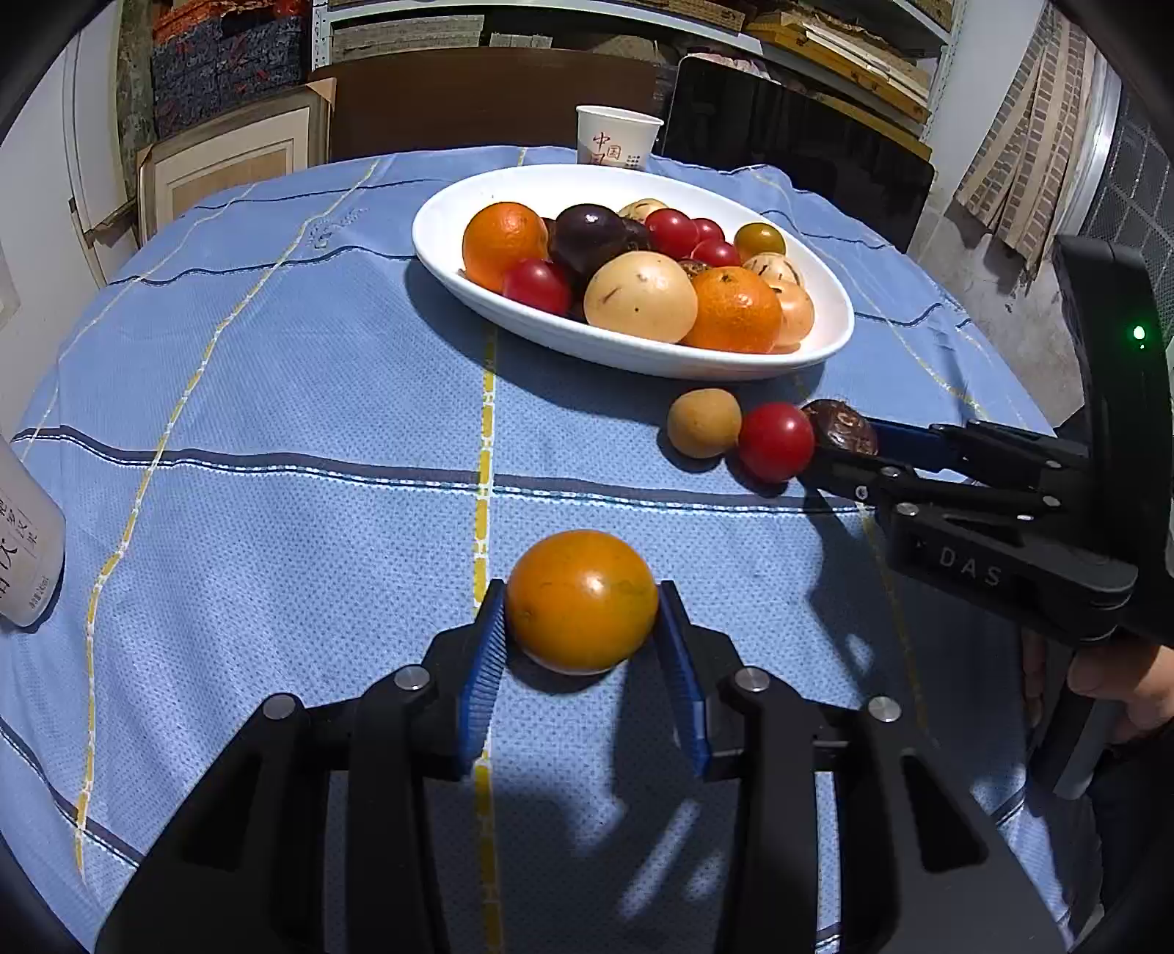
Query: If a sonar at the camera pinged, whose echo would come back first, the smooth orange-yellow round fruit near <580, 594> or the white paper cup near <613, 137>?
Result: the smooth orange-yellow round fruit
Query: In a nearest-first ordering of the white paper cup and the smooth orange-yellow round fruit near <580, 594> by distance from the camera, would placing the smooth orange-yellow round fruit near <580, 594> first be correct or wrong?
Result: correct
